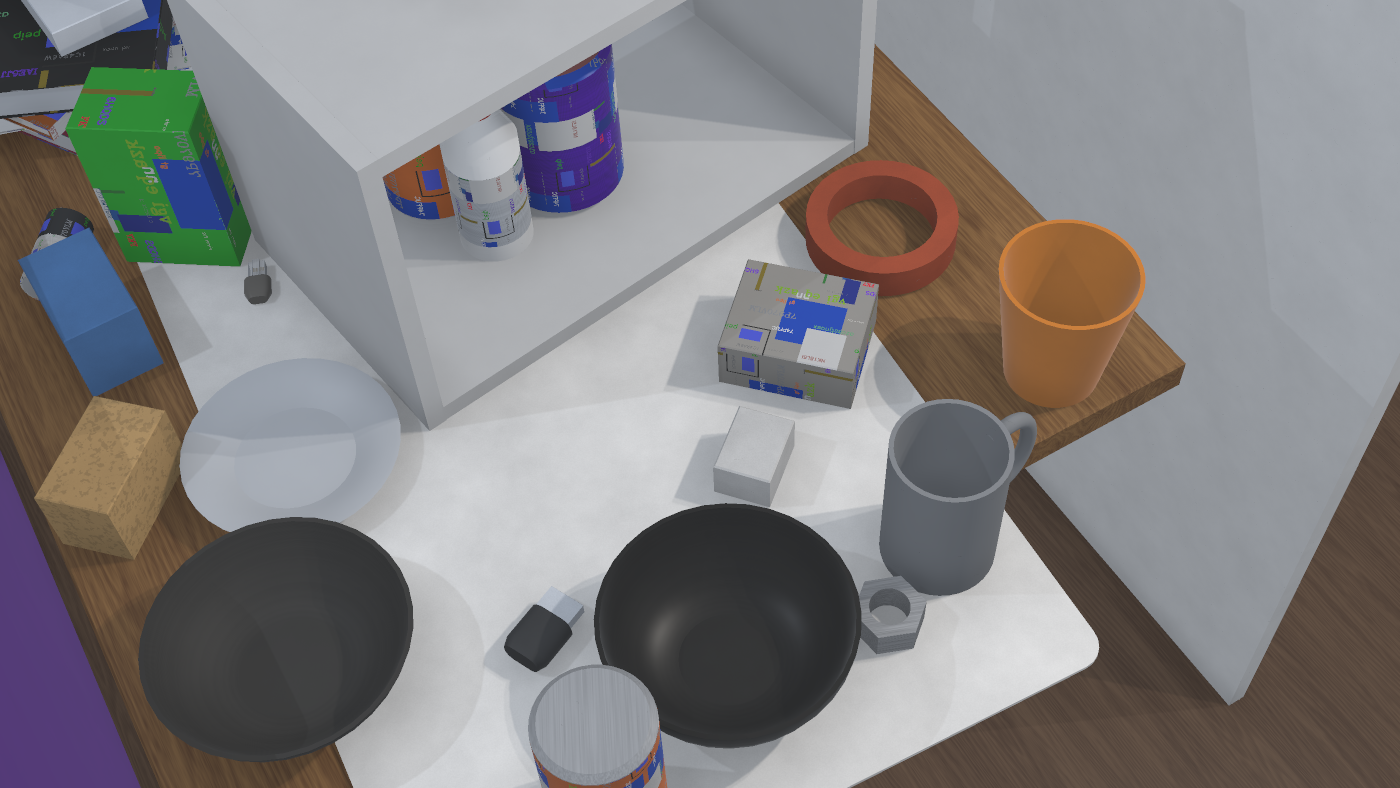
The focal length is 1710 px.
Given point (18, 579) and the nut located at (899, 599), return the one closer to the camera.
=> nut located at (899, 599)
What is the depth value of the cup located at (1064, 292)? [millimeters] A rough figure will do. Leave out the unit.
=> 1118
What's the depth of point (733, 372) in this frame? [millimeters] A rough figure will do. Leave out the unit.
=> 1117
How far from point (18, 579) is the plug located at (543, 630)? [millimeters] A rough figure will do. Leave out the unit.
=> 837
Compare the depth of point (266, 150) and point (874, 778). Which is farther?
=> point (874, 778)
What's the distance to point (127, 171) from the camera position? [millimeters] A rough figure will do. Leave out the unit.
=> 1133
Estimate the camera's range to the plug located at (543, 630). [millimeters] A rough figure will do. Leave out the unit.
=> 1005
